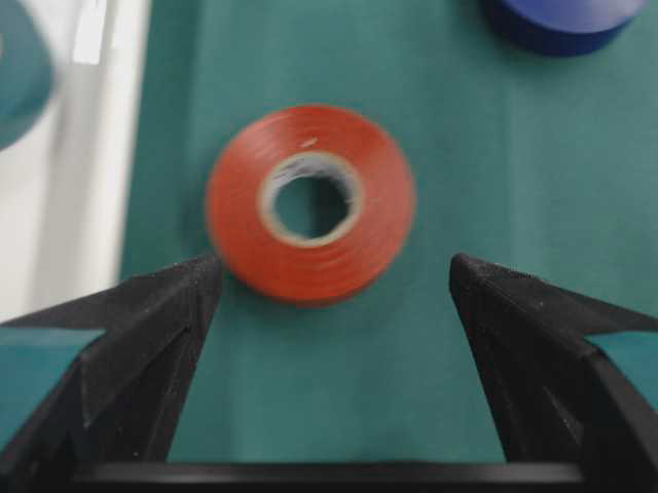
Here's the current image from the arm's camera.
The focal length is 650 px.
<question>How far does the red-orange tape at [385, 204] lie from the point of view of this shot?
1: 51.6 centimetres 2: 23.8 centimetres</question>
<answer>2</answer>
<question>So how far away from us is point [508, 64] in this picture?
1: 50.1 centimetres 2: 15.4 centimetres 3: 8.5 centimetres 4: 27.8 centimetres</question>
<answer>4</answer>
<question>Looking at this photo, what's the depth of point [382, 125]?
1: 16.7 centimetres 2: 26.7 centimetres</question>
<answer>2</answer>
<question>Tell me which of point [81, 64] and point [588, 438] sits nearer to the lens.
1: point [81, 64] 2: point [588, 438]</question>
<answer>2</answer>
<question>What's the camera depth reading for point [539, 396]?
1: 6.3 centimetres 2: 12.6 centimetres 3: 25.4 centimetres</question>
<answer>2</answer>
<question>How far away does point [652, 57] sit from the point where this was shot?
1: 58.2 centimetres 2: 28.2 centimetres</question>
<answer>2</answer>
